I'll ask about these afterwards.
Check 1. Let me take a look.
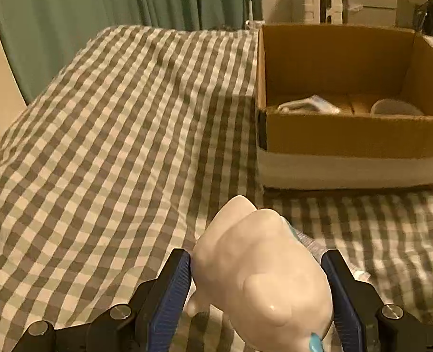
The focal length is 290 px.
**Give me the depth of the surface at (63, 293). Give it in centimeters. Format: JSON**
{"value_cm": 16}

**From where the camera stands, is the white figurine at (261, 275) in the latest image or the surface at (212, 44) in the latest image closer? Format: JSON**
{"value": "white figurine at (261, 275) in the latest image"}

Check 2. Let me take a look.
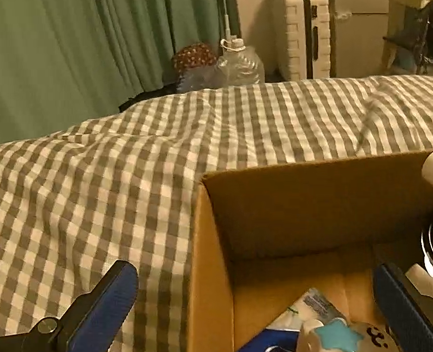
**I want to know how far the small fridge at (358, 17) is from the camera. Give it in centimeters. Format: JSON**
{"value_cm": 143}

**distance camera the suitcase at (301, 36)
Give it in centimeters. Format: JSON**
{"value_cm": 149}

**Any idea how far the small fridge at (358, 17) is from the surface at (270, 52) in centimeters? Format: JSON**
{"value_cm": 71}

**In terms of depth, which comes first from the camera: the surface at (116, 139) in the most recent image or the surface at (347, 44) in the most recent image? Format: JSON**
{"value": "surface at (116, 139) in the most recent image"}

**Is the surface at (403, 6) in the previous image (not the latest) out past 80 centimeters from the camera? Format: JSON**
{"value": true}

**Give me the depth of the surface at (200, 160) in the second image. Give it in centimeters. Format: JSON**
{"value_cm": 26}

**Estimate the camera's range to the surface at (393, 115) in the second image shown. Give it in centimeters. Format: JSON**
{"value_cm": 27}

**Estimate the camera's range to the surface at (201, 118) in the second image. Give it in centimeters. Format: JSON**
{"value_cm": 34}

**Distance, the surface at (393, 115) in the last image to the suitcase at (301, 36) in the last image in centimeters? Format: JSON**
{"value_cm": 146}

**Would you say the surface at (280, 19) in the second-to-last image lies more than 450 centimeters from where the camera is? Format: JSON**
{"value": false}

